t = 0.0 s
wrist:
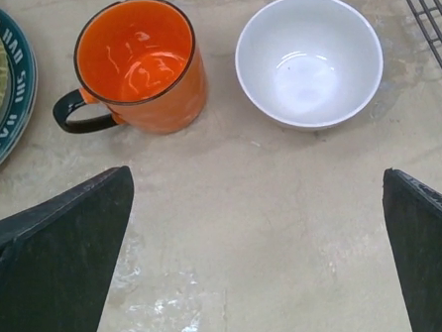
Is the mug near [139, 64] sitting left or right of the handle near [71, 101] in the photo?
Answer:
Right
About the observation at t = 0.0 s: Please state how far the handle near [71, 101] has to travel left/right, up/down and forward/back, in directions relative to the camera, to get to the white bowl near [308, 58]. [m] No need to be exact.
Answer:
0.18 m right, 0.04 m up, 0.08 m forward
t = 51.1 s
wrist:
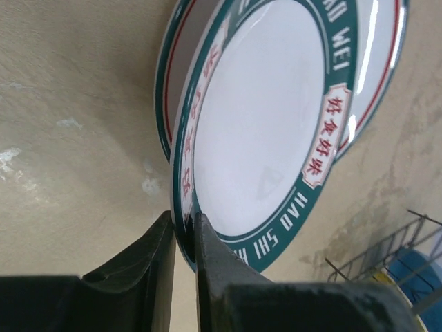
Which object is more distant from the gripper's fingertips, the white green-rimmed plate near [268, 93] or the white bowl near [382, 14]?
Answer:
The white bowl
